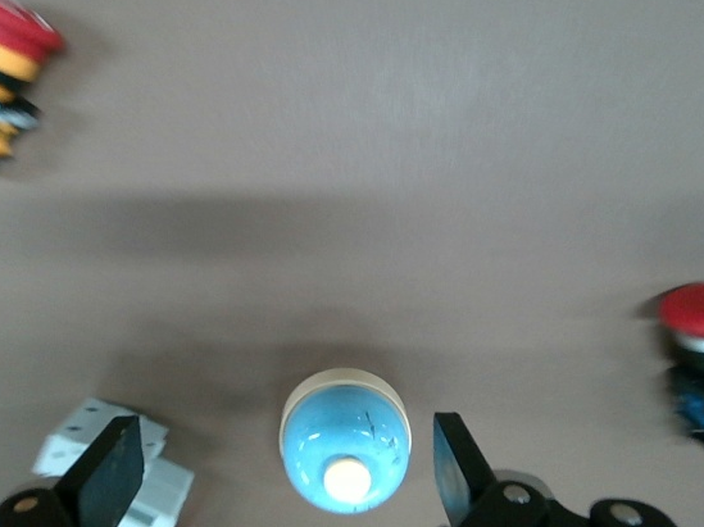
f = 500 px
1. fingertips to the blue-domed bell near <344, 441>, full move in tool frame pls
0.022 meters to the right / 0.031 meters down / 0.044 meters forward
